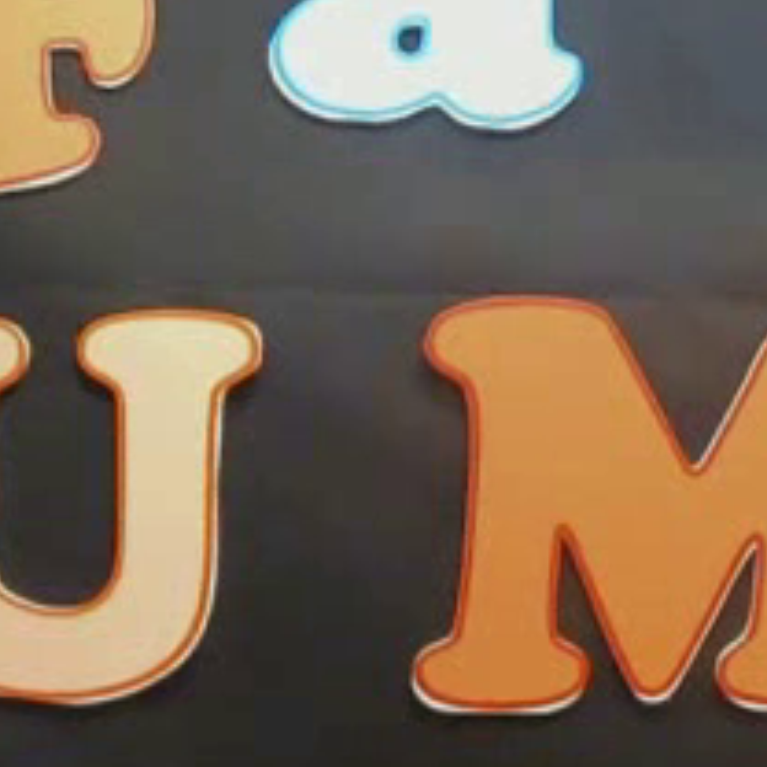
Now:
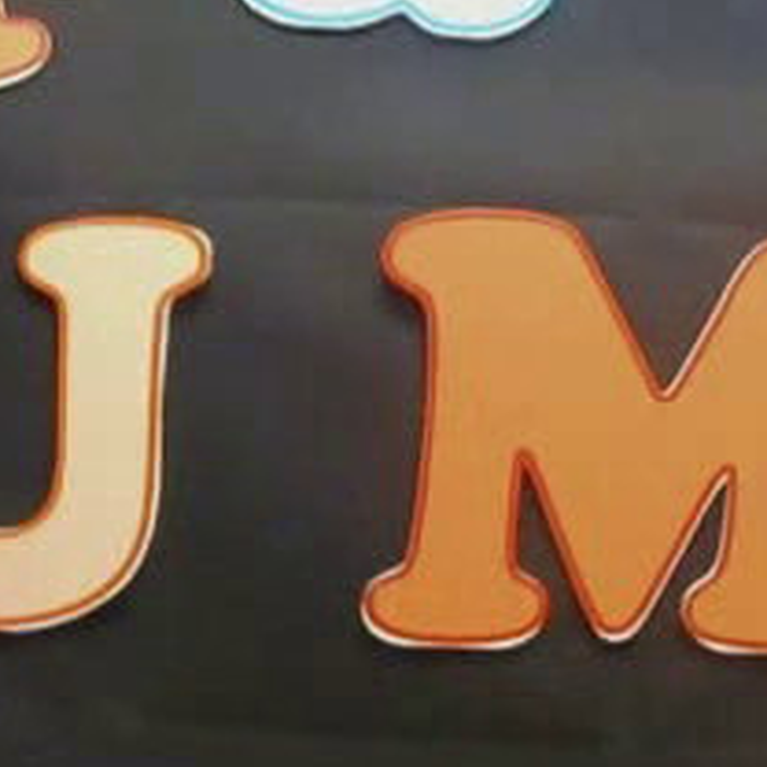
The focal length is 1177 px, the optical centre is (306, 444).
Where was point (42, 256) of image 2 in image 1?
[99, 347]
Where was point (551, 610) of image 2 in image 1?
[592, 675]
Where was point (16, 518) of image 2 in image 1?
[78, 598]
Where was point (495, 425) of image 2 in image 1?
[535, 502]
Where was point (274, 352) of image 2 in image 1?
[322, 436]
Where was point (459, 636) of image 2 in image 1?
[505, 701]
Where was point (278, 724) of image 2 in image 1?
out of view
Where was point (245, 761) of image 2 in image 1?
out of view
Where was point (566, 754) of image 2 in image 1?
out of view
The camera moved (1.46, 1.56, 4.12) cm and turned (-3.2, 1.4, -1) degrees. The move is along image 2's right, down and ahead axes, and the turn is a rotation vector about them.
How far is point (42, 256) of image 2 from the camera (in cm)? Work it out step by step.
Match in image 1: (99, 347)
Lens distortion: too large to triangulate
Depth ≈ 80.2 cm
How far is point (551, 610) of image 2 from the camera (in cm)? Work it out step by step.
Match in image 1: (592, 675)
Lens distortion: too large to triangulate
Depth ≈ 75.5 cm
